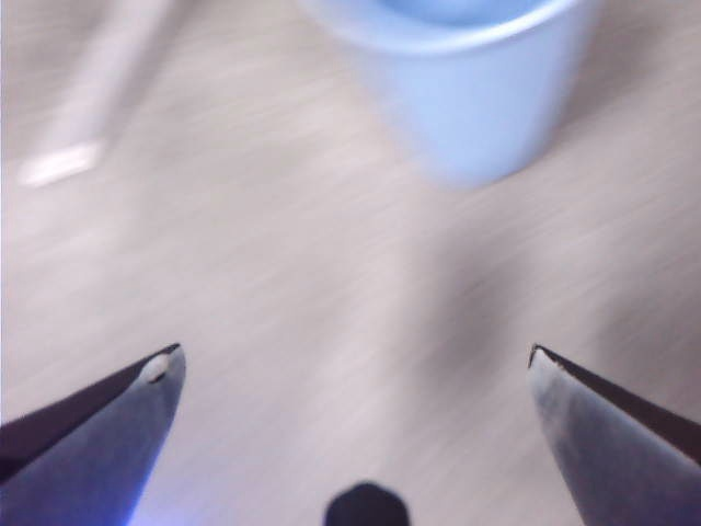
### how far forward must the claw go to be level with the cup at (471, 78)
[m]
0.052

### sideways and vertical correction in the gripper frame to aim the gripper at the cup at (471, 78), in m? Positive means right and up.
(0.036, 0.070)

